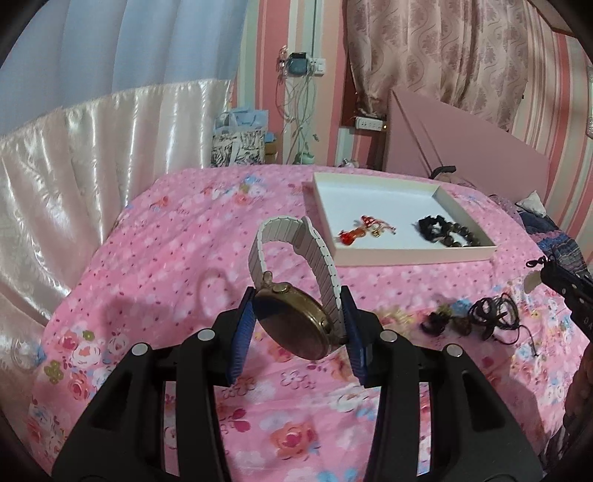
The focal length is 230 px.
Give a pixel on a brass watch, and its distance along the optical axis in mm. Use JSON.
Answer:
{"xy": [292, 322], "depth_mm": 96}

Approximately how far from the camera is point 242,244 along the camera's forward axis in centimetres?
31.5

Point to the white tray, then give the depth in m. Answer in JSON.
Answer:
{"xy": [407, 255], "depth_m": 0.295}

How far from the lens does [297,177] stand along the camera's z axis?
1.685ft

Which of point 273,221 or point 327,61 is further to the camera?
point 327,61

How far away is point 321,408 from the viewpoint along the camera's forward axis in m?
0.155

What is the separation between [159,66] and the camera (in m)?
0.337

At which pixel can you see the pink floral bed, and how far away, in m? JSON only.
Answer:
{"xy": [155, 237], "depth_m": 0.301}

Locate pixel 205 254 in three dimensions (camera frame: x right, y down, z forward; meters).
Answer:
(-0.119, 0.023, 0.285)

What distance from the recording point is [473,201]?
506mm

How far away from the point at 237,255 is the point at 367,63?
3.573ft

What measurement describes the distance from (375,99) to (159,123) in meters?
1.055

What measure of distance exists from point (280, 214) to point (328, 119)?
909mm

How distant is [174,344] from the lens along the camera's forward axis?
0.616 feet

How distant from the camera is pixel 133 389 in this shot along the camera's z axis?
42mm

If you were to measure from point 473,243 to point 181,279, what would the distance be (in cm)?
49.7

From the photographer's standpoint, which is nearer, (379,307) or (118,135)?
(379,307)

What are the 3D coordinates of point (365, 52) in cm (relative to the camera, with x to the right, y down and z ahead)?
(32.7, -86.3, 78.3)

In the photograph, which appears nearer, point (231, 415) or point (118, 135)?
point (231, 415)

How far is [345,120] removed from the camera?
3.519ft
